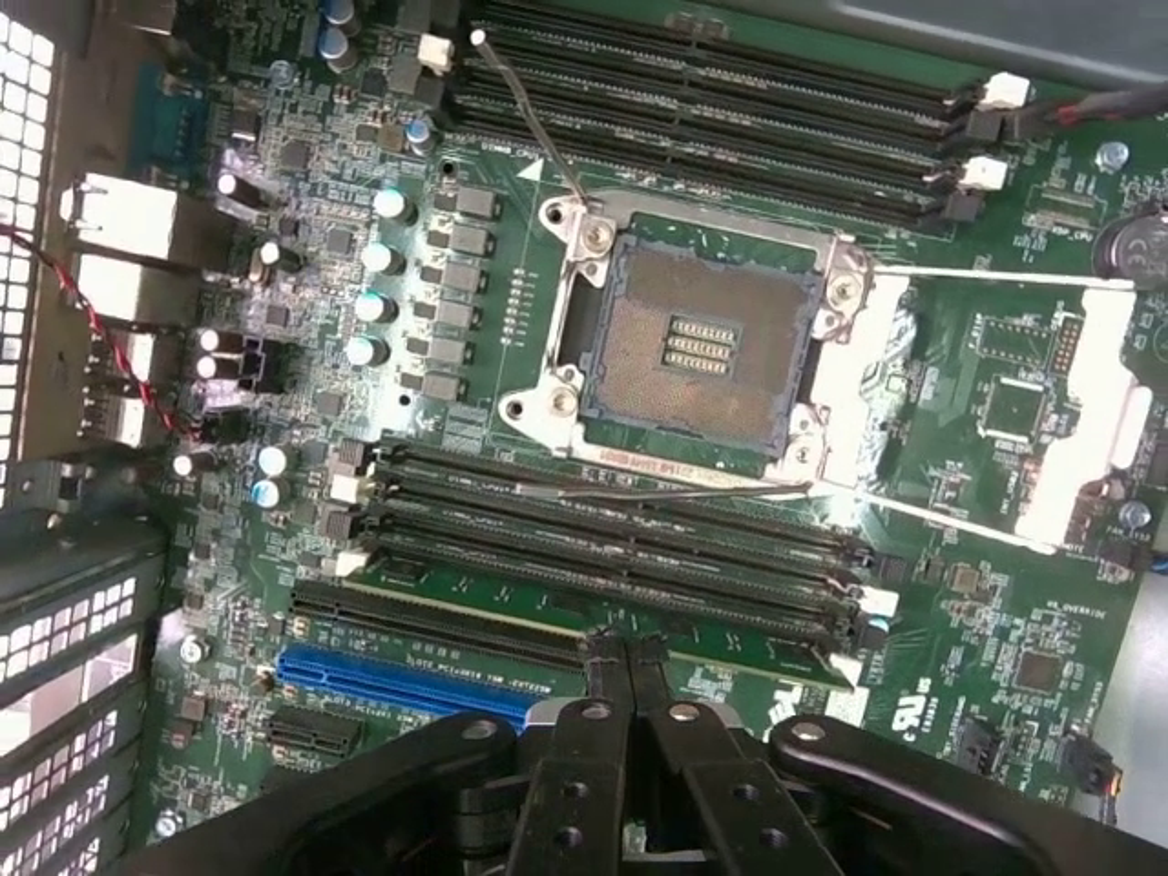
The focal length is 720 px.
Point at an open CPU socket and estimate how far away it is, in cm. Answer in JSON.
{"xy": [705, 345], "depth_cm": 20.5}
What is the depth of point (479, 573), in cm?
20.5
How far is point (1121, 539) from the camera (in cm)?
20.7
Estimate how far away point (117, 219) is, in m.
0.18
